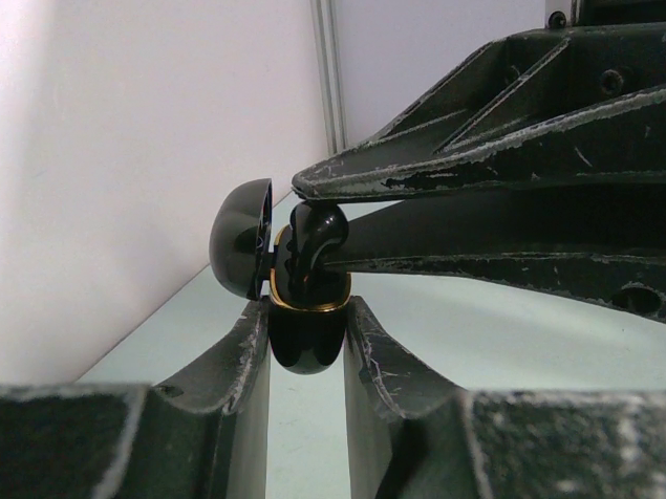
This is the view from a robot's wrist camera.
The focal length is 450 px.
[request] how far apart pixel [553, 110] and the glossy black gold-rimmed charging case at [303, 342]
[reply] Close to 9.2 cm.
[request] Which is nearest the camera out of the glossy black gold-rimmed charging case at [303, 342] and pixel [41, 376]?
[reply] The glossy black gold-rimmed charging case at [303, 342], I think.
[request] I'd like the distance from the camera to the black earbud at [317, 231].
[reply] It's roughly 11.6 cm from the lens.
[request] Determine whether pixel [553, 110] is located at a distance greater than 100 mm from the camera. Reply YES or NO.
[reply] YES
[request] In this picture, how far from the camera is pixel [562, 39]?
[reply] I'd say 12.0 cm.
